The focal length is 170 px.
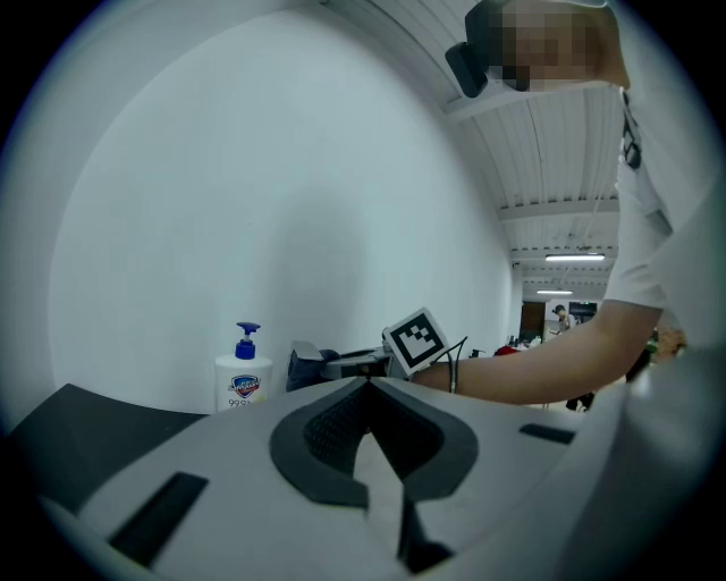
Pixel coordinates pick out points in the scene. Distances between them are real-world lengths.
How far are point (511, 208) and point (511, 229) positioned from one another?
0.490m

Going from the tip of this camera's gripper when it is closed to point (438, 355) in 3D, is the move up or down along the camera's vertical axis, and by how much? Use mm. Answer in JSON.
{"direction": "down", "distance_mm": 27}

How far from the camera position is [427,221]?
674 mm

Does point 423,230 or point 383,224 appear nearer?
point 383,224

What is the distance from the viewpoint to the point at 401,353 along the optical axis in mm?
202

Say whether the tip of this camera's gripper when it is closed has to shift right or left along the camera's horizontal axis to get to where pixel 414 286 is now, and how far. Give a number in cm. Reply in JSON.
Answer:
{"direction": "right", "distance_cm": 17.8}

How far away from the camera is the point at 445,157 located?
848 millimetres

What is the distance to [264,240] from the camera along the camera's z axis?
0.308 metres

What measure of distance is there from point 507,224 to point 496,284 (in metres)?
1.247

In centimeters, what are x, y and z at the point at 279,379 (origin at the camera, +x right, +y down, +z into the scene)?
(-18.6, 19.6, 32.9)

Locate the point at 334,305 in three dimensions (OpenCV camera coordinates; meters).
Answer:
(-0.074, 0.037, 0.413)

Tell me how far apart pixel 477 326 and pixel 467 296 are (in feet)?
1.147

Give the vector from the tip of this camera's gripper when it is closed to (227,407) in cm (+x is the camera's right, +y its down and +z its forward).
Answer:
(-21.7, 12.7, 7.9)

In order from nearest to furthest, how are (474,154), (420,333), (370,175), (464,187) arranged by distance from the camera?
(420,333)
(370,175)
(464,187)
(474,154)

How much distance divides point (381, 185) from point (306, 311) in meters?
0.455

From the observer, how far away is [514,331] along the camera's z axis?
109.91 inches

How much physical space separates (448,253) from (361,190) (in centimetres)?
56.9

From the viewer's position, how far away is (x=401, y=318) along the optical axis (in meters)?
0.573

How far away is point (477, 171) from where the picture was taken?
1.340m

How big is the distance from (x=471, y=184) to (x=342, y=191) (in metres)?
1.353

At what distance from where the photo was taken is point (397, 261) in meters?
0.555

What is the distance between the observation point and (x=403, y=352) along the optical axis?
20.2cm

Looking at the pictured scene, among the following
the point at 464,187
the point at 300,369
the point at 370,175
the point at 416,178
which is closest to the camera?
the point at 300,369

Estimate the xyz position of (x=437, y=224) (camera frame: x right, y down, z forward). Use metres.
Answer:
(0.339, -0.310, 0.731)

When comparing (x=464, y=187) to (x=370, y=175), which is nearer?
(x=370, y=175)

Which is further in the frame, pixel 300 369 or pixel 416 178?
pixel 416 178

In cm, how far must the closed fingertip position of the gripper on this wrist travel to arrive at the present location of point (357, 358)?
14.2
